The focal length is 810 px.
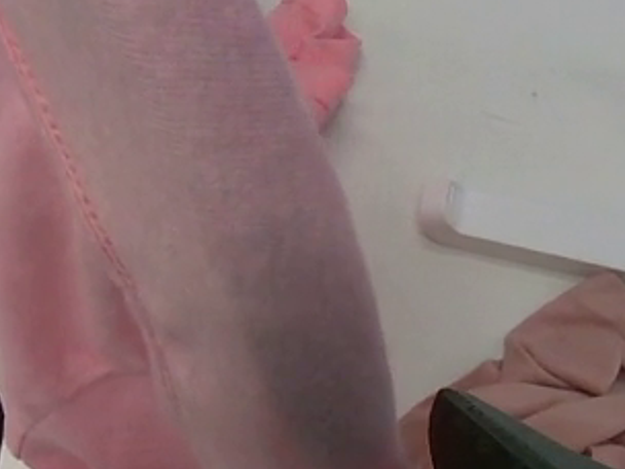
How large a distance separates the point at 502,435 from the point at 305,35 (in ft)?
1.276

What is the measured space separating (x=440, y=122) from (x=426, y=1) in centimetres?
8.4

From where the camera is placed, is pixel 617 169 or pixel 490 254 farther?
pixel 617 169

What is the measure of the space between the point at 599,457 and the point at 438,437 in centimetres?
26.2

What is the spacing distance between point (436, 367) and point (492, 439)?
32.8 centimetres

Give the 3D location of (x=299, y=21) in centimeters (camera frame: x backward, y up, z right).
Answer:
(-48.8, 12.4, -0.9)

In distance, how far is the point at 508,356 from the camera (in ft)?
1.454

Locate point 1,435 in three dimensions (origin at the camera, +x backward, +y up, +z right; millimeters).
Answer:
(-143, -37, -58)

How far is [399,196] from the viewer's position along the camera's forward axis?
0.476 meters

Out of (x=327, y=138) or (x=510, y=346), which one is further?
(x=327, y=138)

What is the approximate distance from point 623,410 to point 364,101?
22.3 cm

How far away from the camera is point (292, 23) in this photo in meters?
0.489

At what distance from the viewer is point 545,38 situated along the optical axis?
1.750 feet

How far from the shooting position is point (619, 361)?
42.9 cm

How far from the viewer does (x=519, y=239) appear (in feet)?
1.499

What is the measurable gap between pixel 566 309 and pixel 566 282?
21 mm

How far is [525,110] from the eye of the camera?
20.15 inches

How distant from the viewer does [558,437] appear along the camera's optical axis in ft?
1.272

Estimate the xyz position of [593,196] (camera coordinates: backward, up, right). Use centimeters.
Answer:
(-49.9, 2.1, 16.4)

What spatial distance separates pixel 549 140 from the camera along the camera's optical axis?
0.507m
